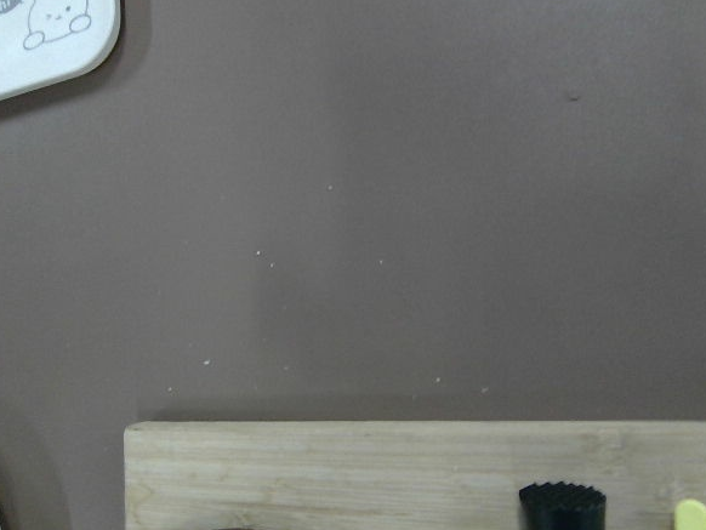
farther item, the point at (30, 520) vs the point at (182, 484) = point at (30, 520)
the point at (517, 386) vs the point at (148, 328) nearer camera = point at (517, 386)
the point at (112, 340) camera distance (inches) = 14
measured depth of the point at (312, 272) (inches) = 12
depth to the point at (108, 460) (inches) = 13
